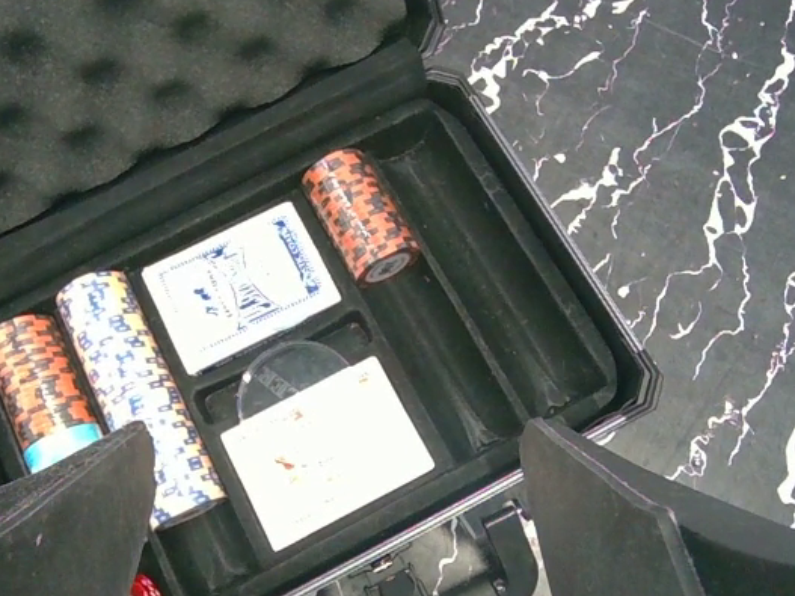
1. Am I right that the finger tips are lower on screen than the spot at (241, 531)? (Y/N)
N.
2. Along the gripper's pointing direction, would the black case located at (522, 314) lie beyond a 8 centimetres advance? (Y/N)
Y.
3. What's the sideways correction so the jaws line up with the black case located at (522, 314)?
Right 10.1 centimetres.
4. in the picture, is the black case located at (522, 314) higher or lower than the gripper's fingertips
Higher.
